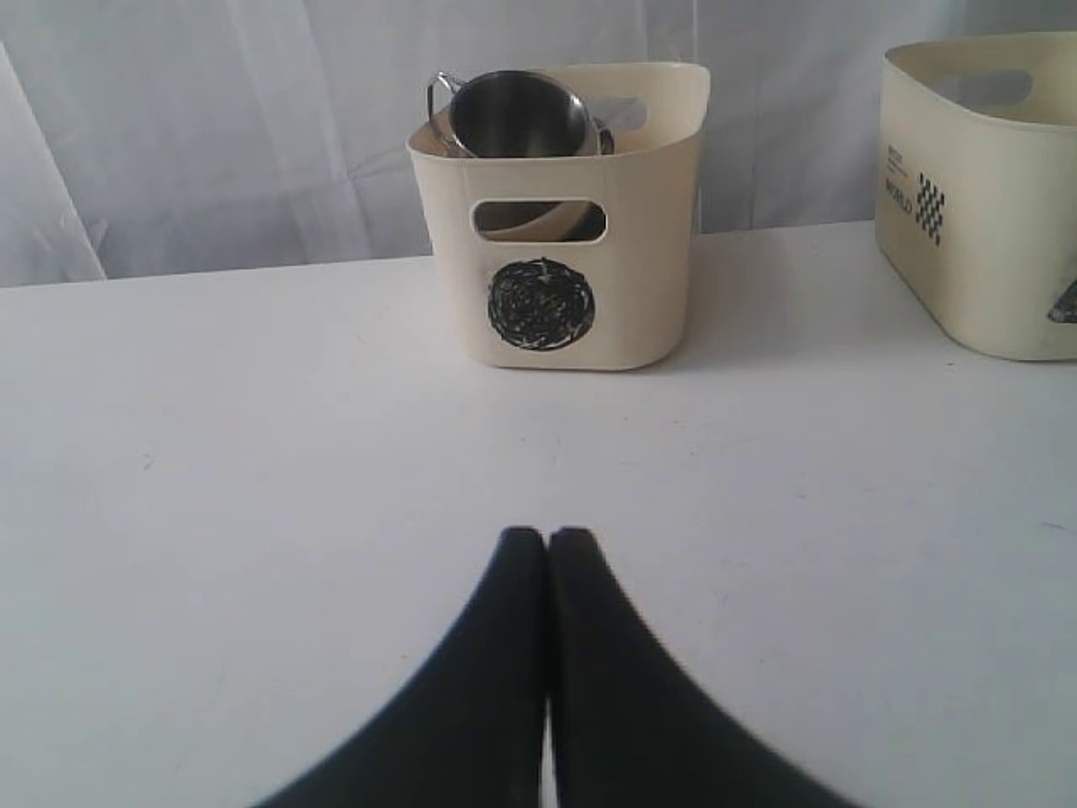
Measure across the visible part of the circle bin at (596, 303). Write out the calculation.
True size ≈ 15.8 cm
Opposite edges: (424, 216), (692, 216)
Size in pixels = 692 - 424 = 268 px
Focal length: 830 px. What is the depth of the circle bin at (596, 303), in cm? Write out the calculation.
Distance = focal length · true size / size in pixels = 830 · 15.8 / 268 = 48.9 cm
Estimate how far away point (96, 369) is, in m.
0.596
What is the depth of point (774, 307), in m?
0.585
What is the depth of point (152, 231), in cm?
79.7
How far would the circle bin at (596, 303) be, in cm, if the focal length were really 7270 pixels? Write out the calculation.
Distance = focal length · true size / size in pixels = 7270 · 15.8 / 268 = 428.6 cm
